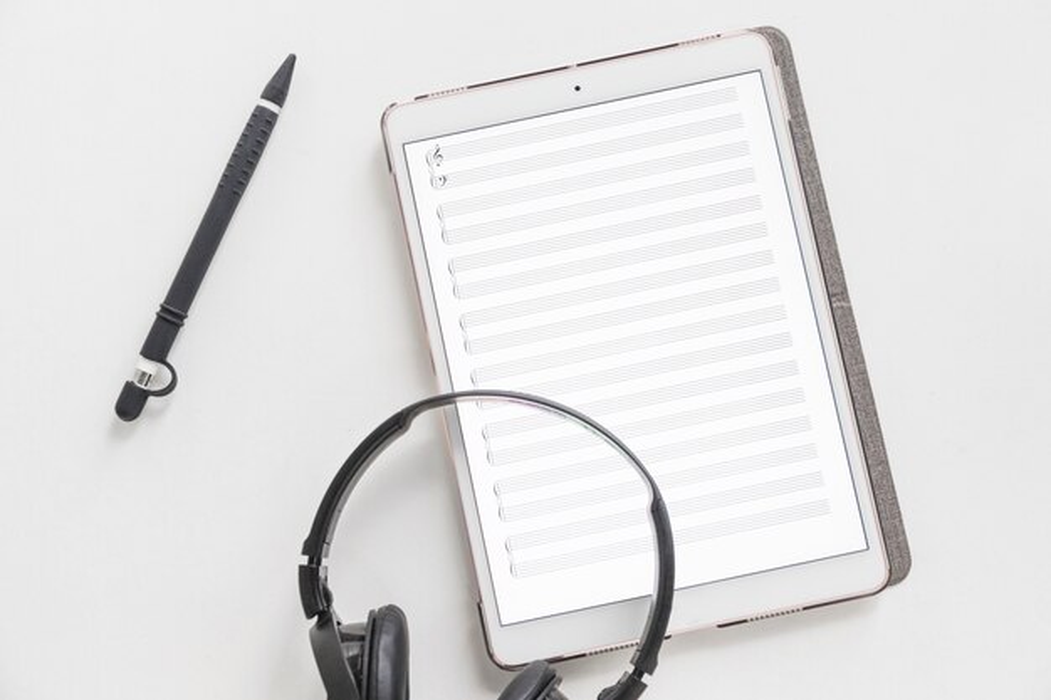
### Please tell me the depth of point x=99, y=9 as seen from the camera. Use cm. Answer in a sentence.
It's 77 cm away.

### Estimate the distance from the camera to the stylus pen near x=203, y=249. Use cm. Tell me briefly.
Estimated at 75 cm.

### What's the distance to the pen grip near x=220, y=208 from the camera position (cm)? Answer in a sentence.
That's 75 cm.

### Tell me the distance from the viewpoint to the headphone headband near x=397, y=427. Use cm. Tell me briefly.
Looks like 69 cm.

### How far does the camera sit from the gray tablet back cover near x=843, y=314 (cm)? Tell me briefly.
Estimated at 77 cm.

